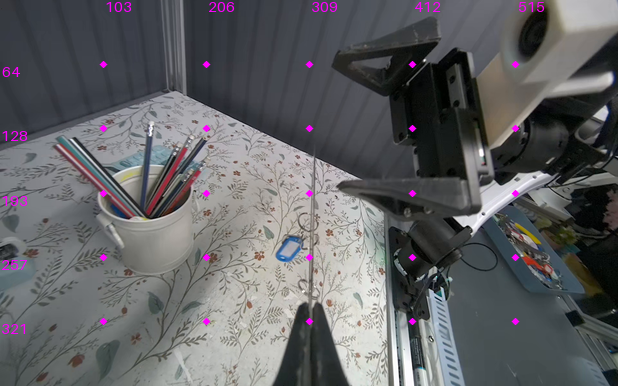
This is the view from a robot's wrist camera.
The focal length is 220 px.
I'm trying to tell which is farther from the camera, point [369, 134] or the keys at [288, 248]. point [369, 134]
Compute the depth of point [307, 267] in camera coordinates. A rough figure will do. 40 cm
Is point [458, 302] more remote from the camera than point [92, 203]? yes
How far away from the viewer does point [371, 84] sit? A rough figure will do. 20 cm
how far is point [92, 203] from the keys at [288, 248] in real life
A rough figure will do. 33 cm
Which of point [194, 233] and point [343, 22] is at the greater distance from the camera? point [343, 22]
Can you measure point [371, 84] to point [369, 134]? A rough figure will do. 47 cm
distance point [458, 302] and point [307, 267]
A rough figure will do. 34 cm
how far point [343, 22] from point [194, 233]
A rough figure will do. 55 cm
